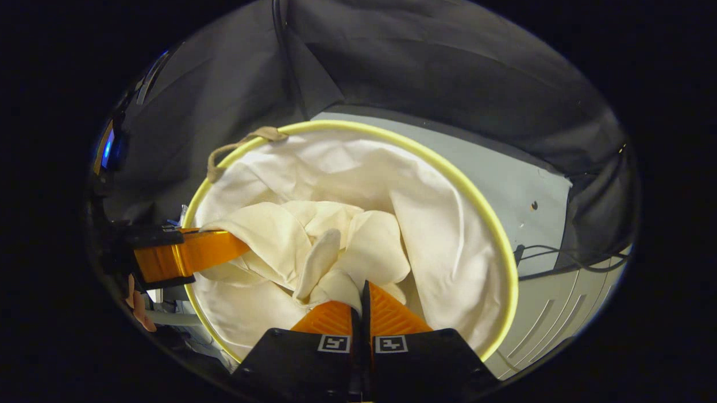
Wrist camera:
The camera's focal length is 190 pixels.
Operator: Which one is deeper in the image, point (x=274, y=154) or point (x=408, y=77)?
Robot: point (x=408, y=77)
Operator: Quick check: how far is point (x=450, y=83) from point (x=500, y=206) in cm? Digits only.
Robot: 61.4
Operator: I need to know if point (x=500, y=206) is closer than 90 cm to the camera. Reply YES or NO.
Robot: YES
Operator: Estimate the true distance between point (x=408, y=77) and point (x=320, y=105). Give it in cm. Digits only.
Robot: 48.0
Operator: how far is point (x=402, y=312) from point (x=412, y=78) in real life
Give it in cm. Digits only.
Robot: 90.4
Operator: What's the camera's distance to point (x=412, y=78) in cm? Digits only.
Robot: 62.3
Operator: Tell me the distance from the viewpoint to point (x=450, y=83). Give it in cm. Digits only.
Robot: 55.3
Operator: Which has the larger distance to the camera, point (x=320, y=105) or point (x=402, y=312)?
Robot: point (x=320, y=105)
